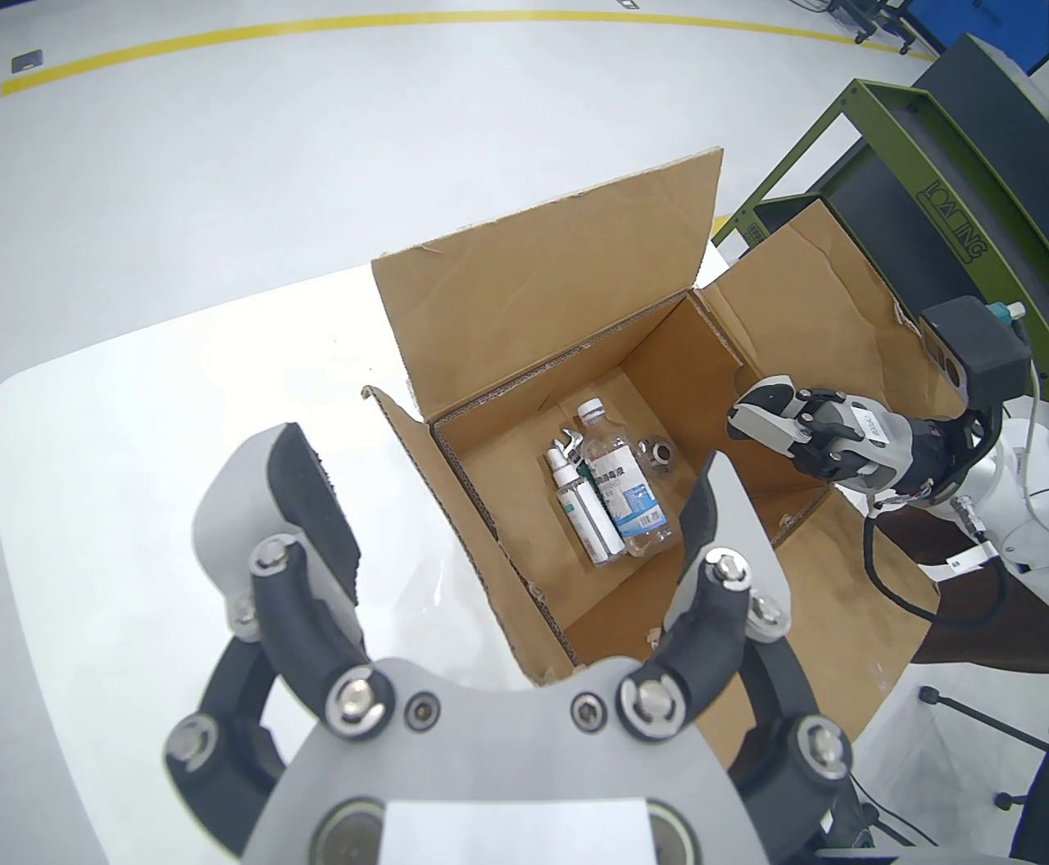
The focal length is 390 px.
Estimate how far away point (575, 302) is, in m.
0.308
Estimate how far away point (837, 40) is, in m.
2.897
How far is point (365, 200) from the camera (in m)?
1.266
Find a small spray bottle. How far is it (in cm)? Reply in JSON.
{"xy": [577, 496], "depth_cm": 43.0}
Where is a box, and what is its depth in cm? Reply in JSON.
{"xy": [547, 307], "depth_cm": 29.4}
